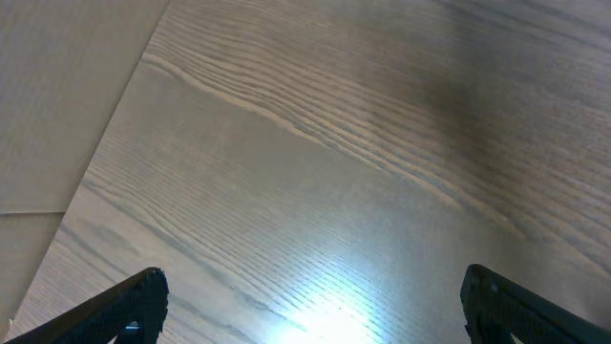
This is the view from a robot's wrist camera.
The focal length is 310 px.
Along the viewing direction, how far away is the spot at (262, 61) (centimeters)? 38.5 cm
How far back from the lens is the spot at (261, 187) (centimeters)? 36.5 cm
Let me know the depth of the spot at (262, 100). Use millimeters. 379 mm
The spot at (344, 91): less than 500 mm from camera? yes
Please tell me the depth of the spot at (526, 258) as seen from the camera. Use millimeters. 295 mm
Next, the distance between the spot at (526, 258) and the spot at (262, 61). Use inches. 14.1 in
